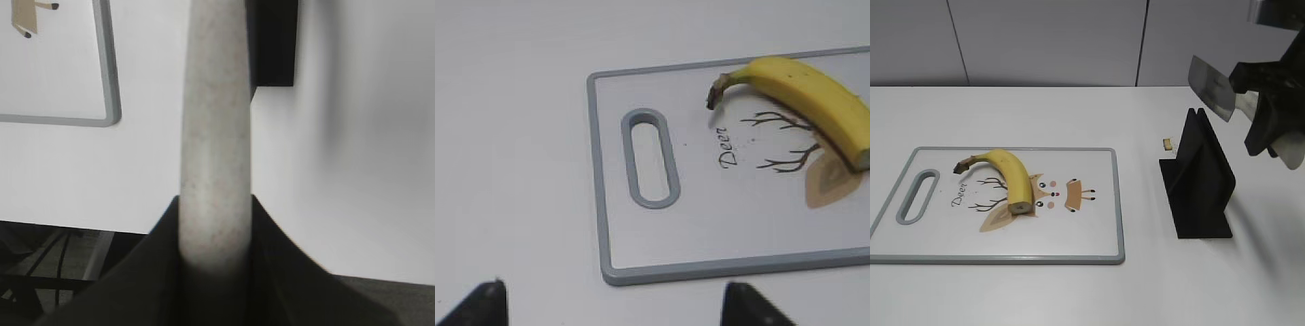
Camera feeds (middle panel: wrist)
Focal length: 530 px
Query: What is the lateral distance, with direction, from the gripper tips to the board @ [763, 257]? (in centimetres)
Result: Best guess: 11.0 centimetres right.
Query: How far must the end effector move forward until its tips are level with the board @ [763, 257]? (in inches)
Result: Roughly 9.1 inches ahead of the tips.
